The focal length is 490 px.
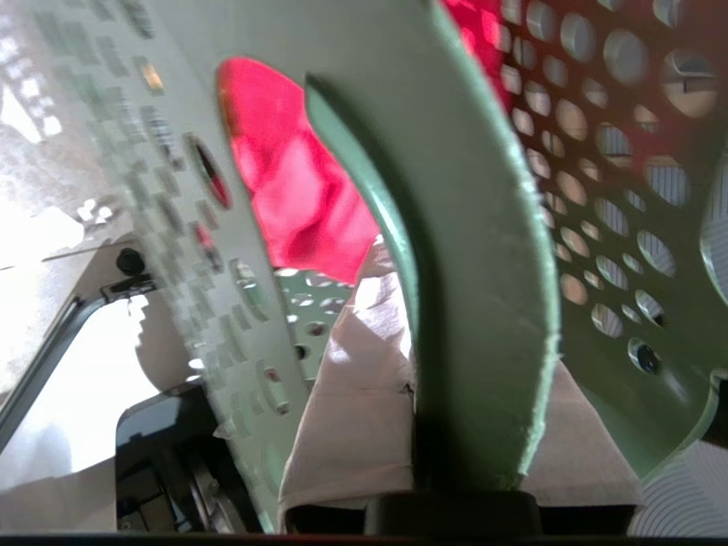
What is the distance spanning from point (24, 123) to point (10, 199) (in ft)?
0.301

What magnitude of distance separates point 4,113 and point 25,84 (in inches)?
1.63

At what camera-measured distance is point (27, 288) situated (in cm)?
61.5

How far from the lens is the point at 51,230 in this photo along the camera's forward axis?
621 mm

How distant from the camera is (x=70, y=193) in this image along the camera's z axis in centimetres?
62.8

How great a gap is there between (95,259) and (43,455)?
0.937 ft

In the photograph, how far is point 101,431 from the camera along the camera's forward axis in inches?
18.53

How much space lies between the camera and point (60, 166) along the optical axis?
618 mm

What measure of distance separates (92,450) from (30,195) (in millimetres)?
327

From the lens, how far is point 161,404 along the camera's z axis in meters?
0.500

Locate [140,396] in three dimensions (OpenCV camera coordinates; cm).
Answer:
(-21.9, 12.1, 48.9)

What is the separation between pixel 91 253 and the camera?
649 mm

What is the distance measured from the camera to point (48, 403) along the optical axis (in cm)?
43.4

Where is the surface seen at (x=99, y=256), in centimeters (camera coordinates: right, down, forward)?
(-34.4, -2.1, 65.5)

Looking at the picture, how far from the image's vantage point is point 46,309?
629 millimetres

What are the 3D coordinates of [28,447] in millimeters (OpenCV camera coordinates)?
(-288, 150, 431)
